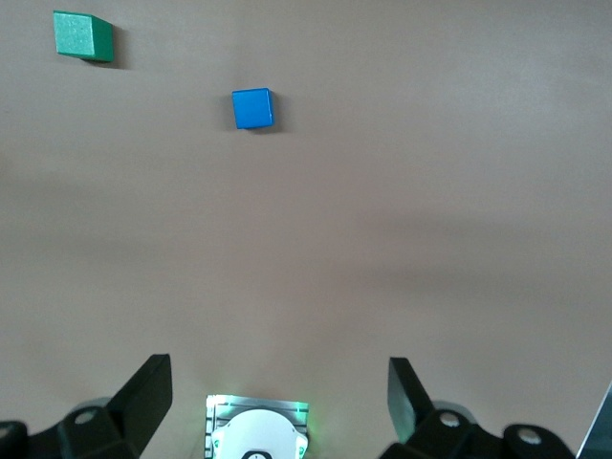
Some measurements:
As the camera sees it, on which side, left or right, is the green cube at pixel (83, 34) free to be touched without a sideways swipe also catching the blue cube at pixel (251, 108)?
[A] right
[B] left
-> [B]
Would you be wrong to say the green cube at pixel (83, 34) is in neither the centre nor the right of the picture?
[A] no
[B] yes
-> [A]
Taking the top-left corner as the origin, which would have the minimum y pixel coordinate, the green cube at pixel (83, 34) or the blue cube at pixel (251, 108)?
[A] the green cube
[B] the blue cube
-> [A]
